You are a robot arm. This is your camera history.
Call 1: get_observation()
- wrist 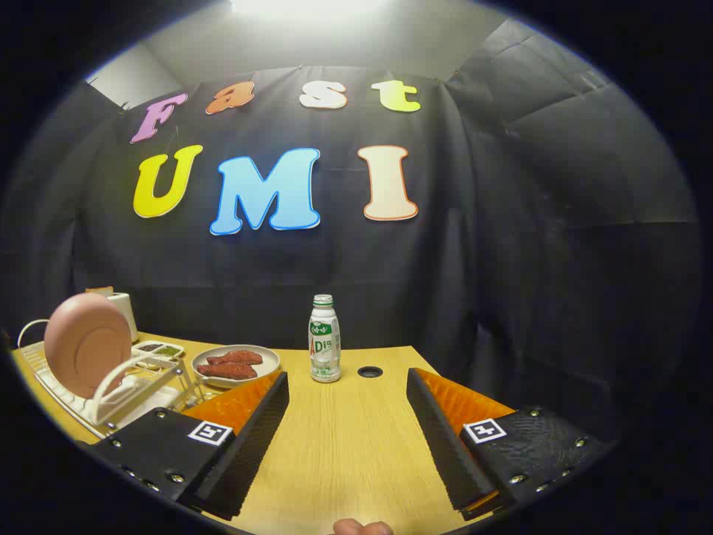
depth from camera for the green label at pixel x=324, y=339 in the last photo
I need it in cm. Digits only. 42.5
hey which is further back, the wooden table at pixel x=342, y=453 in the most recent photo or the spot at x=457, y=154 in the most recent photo spot at x=457, y=154 in the most recent photo
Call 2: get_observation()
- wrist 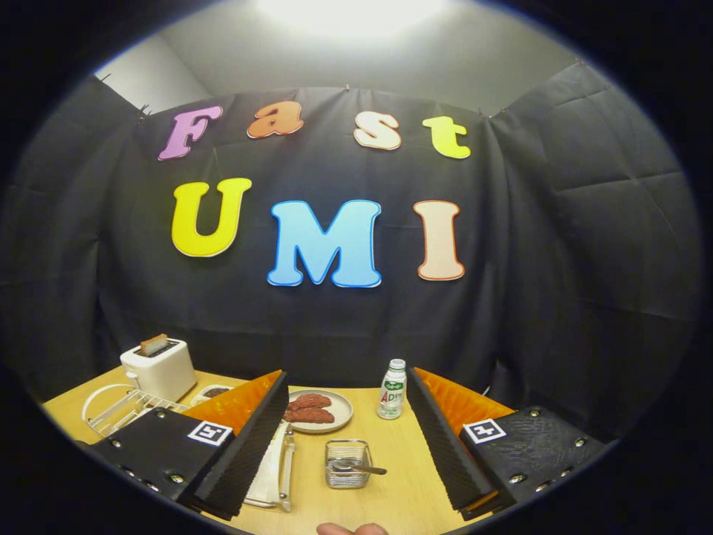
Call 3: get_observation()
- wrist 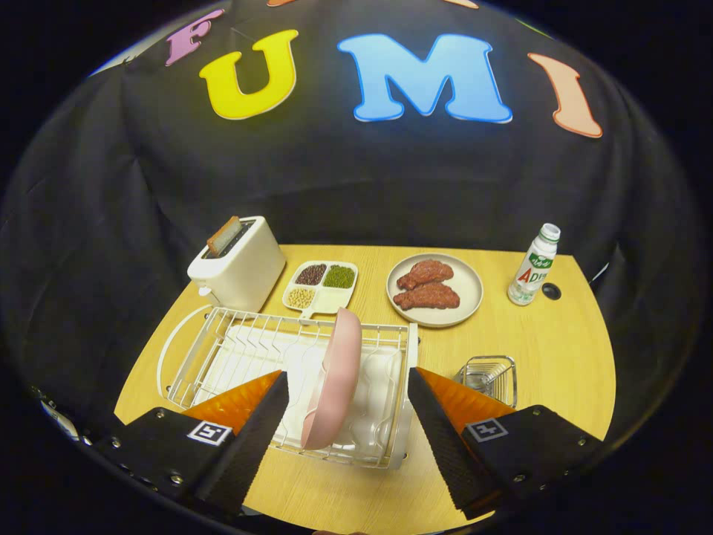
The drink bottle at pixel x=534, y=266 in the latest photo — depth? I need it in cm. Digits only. 35.2
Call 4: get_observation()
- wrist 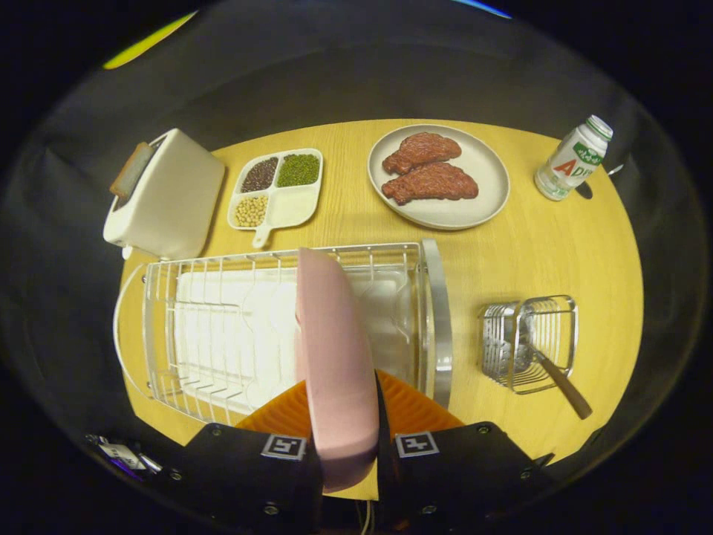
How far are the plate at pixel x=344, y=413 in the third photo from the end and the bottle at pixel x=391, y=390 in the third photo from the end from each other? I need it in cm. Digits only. 15.7
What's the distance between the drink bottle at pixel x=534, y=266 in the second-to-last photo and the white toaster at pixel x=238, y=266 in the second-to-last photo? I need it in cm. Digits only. 55.2
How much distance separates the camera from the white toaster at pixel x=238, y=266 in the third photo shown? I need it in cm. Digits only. 43.1
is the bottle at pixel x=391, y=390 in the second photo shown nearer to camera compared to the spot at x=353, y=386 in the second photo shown yes
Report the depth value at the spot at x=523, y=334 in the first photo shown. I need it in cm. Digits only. 52.9
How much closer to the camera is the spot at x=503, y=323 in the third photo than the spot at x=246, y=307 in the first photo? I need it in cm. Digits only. 22.6
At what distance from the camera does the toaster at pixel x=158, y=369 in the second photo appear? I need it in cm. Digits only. 37.5
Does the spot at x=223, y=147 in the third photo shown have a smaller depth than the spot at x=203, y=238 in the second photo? yes
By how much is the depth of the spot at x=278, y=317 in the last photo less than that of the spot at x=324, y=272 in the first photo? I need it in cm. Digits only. 36.7
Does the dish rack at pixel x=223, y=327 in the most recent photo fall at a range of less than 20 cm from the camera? no
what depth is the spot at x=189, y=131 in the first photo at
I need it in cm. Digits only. 62.7
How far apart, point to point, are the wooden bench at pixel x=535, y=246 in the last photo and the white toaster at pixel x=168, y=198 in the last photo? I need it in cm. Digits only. 52.0
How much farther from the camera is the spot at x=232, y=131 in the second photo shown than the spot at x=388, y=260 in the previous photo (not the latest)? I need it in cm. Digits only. 10.9
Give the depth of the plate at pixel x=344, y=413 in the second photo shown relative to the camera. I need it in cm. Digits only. 51.5
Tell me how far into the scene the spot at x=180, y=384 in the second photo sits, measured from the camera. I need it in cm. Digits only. 45.5
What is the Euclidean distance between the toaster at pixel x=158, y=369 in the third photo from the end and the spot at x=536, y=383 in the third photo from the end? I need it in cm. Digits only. 110.8
